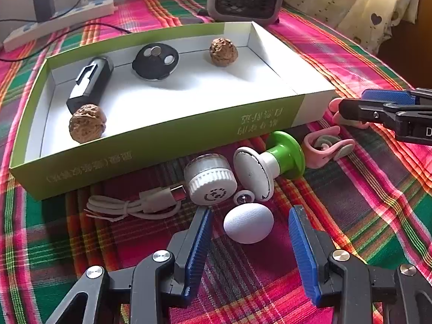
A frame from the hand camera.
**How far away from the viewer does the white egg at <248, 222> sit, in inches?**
4.3 inches

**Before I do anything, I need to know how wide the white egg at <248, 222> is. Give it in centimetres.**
2.6 centimetres

